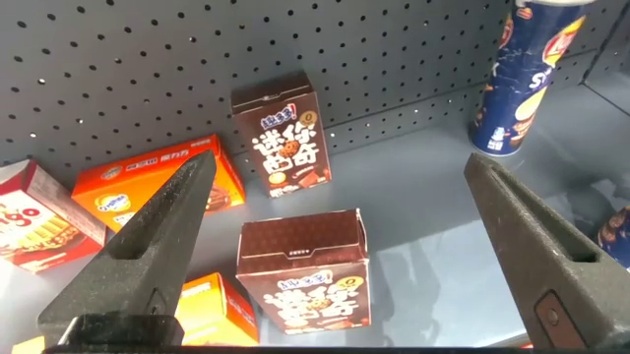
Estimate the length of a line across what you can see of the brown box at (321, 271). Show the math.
Physical size ≈ 8.6 cm
Edges: (241, 282), (368, 266)
Size in the image = √((368 − 241)² + (282 − 266)²) = 128 px
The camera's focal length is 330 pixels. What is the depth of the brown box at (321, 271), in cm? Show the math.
Distance from the camera = focal length × physical size ÷ size in the image = 330 × 8.6 ÷ 128 = 22.2 cm
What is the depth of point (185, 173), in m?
0.10
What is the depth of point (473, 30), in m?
0.39
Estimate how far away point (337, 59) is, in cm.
37.4
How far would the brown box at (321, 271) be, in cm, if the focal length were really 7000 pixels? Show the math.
Distance from the camera = focal length × physical size ÷ size in the image = 7000 × 8.6 ÷ 128 = 470.3 cm
